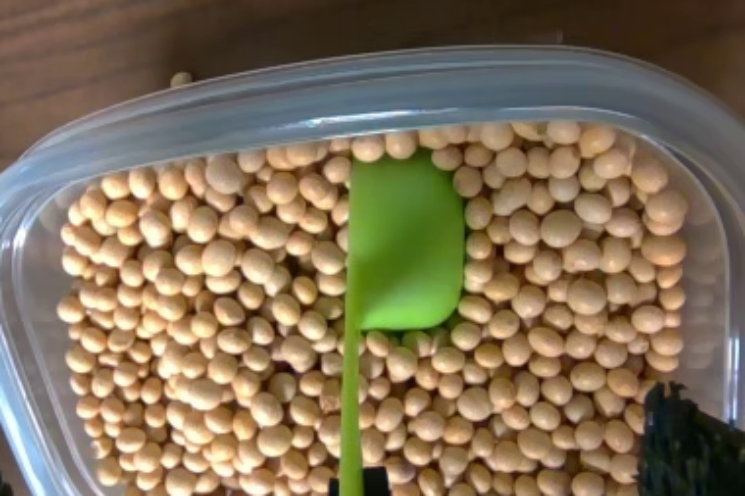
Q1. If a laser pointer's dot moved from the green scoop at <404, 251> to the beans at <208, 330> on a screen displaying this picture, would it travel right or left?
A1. left

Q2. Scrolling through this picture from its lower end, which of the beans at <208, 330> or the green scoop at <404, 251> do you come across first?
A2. the beans

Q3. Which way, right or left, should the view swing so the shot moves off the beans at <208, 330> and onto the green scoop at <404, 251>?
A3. right

